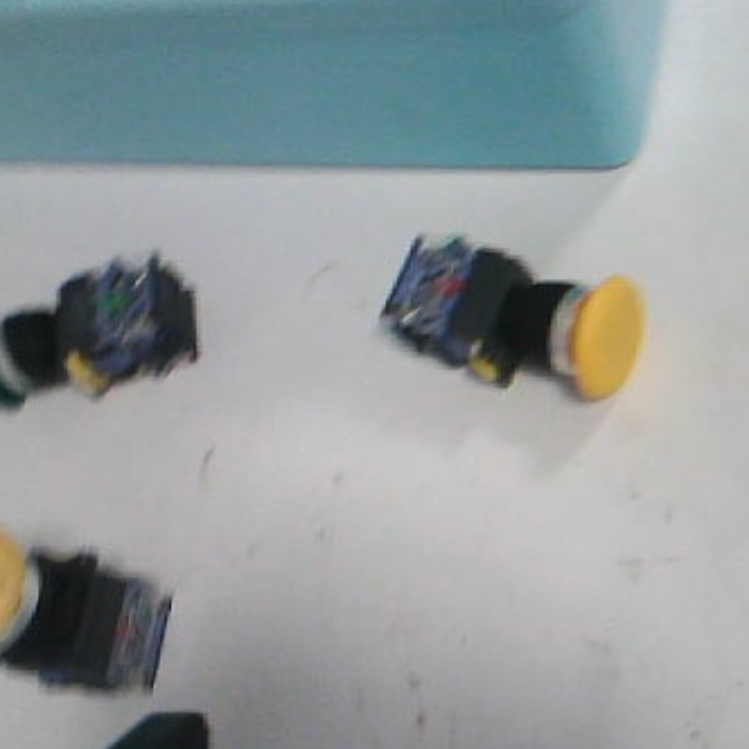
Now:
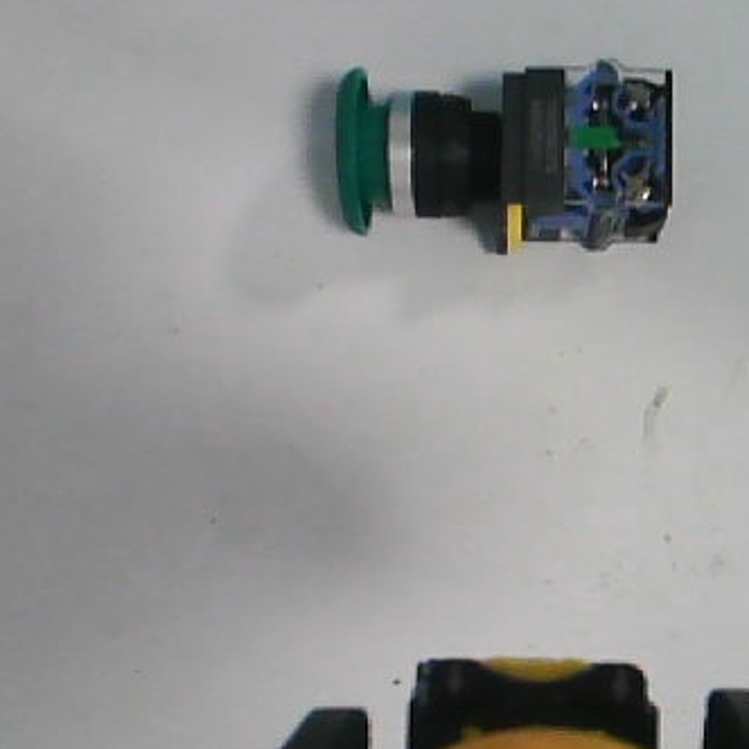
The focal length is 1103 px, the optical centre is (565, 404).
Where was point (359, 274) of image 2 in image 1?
[21, 437]
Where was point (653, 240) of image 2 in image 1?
[195, 361]
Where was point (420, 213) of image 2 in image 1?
[33, 381]
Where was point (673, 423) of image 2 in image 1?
[218, 468]
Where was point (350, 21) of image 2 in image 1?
[10, 291]
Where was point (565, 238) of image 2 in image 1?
[137, 374]
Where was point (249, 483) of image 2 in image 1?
out of view
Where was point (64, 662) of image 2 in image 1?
out of view
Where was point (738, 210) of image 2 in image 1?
[248, 326]
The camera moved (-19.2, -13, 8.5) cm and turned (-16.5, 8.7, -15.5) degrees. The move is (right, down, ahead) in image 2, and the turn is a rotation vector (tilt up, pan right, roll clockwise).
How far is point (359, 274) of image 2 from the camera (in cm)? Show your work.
Same point in image 1: (21, 437)
Lens distortion: small
Corrected for the turn = (21, 437) rotated by (16.5, -8.7, 15.5) degrees = (-185, -95)
Parallax in x = -185 - 359 = -544 px
Pixels from centre = -185 - 565 = -750 px
Depth = (focal length * move right - pixels from centre * move ahead) / parallax = (1103 * (-19.2) - (-750) * 8.5) / (-544) = (-21177.6 - (-6375)) / (-544) = -14802.6 / (-544) = 27.2 cm
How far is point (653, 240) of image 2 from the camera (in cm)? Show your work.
Same point in image 1: (195, 361)
Lens distortion: small
Corrected for the turn = (195, 361) rotated by (16.5, -8.7, 15.5) degrees = (39, -121)
Parallax in x = 39 - 653 = -614 px
Pixels from centre = 39 - 565 = -526 px
Depth = (focal length * move right - pixels from centre * move ahead) / parallax = (1103 * (-19.2) - (-526) * 8.5) / (-614) = (-21177.6 - (-4471)) / (-614) = -16706.6 / (-614) = 27.2 cm
